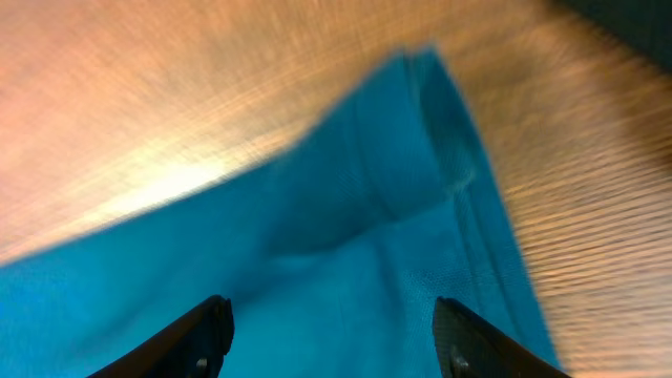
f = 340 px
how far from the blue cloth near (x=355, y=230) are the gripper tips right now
Approximately 53 millimeters.
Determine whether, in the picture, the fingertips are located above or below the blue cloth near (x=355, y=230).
Below.
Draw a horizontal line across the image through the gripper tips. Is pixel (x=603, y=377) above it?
No.
